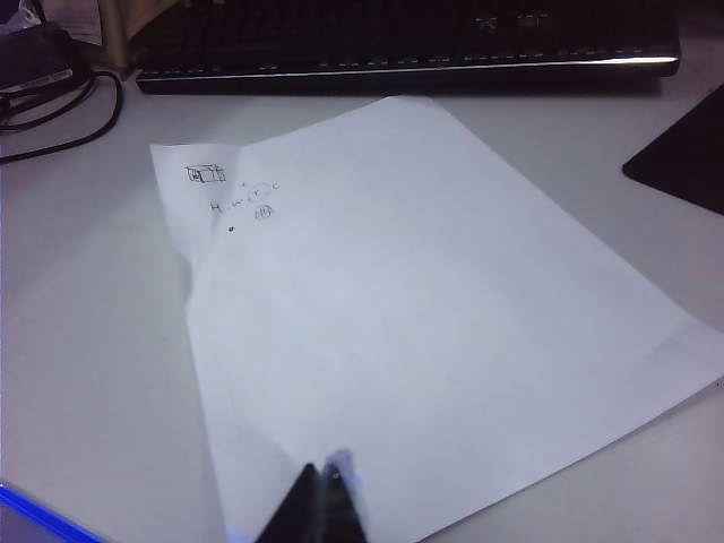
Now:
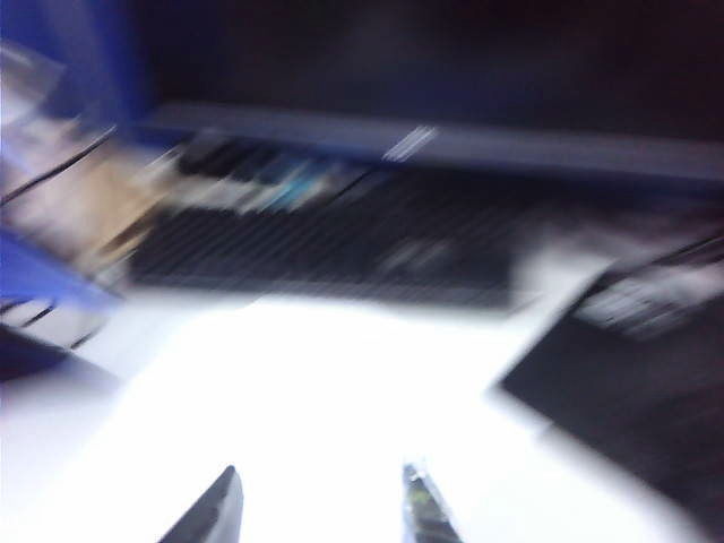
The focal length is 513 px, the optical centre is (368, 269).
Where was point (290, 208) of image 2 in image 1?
out of view
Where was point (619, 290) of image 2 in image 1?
out of view
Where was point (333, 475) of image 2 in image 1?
[396, 259]
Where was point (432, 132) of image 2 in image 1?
out of view
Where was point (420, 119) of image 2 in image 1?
out of view
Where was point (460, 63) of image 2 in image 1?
out of view
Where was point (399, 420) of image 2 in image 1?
[490, 203]
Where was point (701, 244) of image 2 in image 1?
out of view
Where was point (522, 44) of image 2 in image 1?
out of view
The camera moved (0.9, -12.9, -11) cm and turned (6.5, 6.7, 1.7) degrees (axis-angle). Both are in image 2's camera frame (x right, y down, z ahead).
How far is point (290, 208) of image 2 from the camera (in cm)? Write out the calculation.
In image 1: out of view, so can't triangulate
Depth by eye ≈ 59.2 cm
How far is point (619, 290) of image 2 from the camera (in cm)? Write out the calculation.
In image 1: out of view, so can't triangulate
Depth by eye ≈ 51.4 cm
